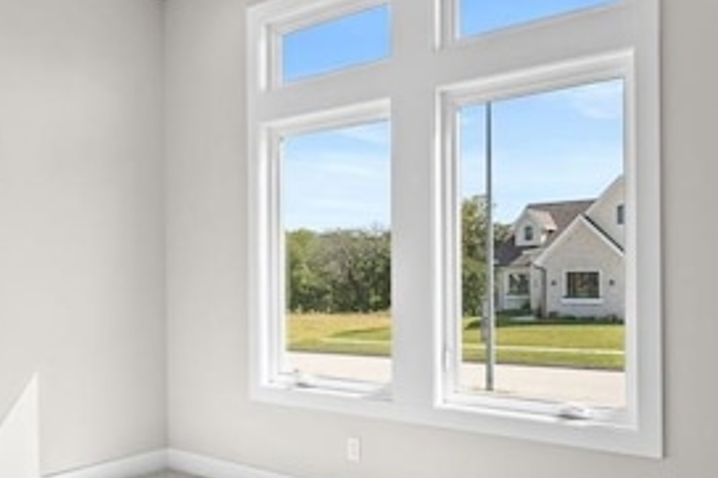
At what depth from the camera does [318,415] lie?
13.1 feet

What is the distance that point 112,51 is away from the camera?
446cm

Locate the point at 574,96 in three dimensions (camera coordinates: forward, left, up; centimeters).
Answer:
(340, -89, 58)

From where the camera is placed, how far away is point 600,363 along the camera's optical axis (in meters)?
3.27

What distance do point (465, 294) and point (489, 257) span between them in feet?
0.68

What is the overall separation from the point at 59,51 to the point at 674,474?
360 cm

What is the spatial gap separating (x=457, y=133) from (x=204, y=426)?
87.8 inches

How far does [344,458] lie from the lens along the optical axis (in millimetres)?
3857

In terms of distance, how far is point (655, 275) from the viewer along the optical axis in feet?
9.85

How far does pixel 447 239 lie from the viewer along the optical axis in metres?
3.69

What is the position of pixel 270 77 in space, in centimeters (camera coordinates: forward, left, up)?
(436, 50, 88)

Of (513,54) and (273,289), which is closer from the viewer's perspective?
(513,54)

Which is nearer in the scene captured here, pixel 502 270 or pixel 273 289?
pixel 502 270

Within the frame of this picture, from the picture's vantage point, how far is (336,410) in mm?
3908

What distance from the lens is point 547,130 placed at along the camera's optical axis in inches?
137

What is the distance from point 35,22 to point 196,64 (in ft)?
3.05

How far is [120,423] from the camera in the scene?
4361 millimetres

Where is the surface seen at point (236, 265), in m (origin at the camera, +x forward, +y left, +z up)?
(4.37, 0.71, -0.16)

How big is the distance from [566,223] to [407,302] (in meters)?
0.80

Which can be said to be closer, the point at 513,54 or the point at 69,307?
the point at 513,54

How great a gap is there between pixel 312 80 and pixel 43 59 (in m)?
1.44
